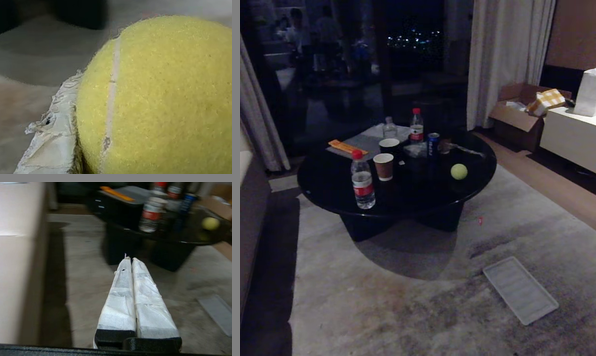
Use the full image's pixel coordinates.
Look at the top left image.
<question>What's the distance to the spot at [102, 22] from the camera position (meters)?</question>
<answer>1.181 m.</answer>
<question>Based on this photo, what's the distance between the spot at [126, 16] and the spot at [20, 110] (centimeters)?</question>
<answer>56.3 cm or so.</answer>
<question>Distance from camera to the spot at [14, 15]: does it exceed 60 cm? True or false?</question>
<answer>True.</answer>
